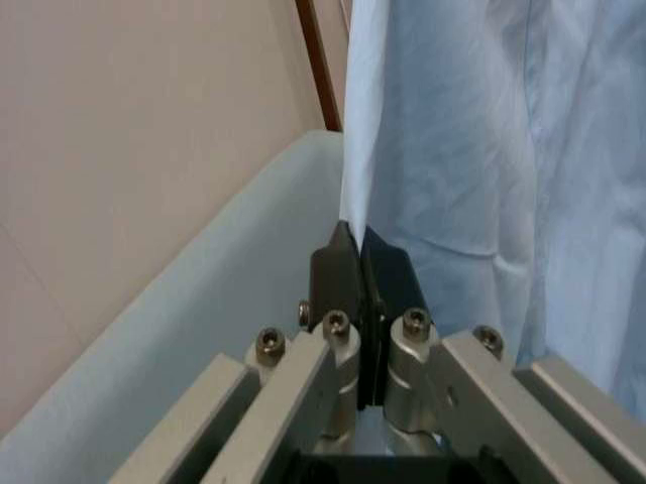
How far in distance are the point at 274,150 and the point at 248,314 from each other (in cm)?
40.1

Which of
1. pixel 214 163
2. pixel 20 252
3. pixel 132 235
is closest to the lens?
pixel 20 252

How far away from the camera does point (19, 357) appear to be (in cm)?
43.2

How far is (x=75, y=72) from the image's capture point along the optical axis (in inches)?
19.42

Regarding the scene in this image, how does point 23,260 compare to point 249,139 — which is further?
point 249,139

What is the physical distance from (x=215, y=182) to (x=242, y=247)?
0.547 feet

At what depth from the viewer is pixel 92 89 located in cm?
51.2

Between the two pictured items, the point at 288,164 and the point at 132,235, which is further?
the point at 288,164

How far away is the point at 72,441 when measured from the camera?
38.5cm

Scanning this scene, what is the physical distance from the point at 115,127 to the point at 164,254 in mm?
181

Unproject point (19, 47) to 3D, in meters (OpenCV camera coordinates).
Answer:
(-0.403, -0.200, 0.439)

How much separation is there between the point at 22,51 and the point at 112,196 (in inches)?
6.94

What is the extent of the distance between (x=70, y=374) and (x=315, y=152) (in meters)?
0.608

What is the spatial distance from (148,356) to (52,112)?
29.8 centimetres

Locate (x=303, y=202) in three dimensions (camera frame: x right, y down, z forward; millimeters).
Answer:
(-37, -76, 771)

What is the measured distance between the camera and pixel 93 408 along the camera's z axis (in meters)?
0.408

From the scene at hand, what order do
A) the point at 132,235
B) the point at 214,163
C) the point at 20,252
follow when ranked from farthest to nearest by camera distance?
the point at 214,163 > the point at 132,235 > the point at 20,252

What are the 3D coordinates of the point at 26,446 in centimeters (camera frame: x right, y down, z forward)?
(-34.2, 17.6, 38.2)

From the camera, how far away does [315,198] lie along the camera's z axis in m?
0.810

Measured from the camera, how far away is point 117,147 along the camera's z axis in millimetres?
542

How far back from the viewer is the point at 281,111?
0.921m

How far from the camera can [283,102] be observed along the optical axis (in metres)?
0.931

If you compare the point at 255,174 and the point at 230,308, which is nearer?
the point at 230,308
